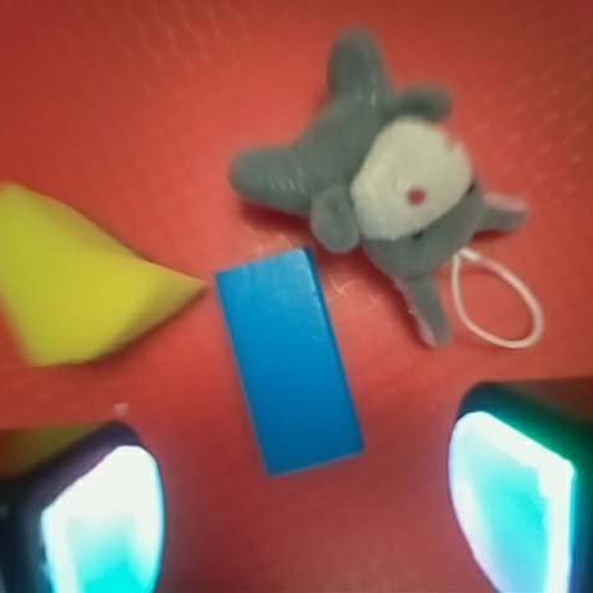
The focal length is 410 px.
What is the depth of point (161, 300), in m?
0.109
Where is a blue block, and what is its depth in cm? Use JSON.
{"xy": [289, 361], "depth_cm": 11.3}
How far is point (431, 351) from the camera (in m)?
0.129
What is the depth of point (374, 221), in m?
0.104
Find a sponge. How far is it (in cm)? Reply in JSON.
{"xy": [57, 271], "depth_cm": 10.3}
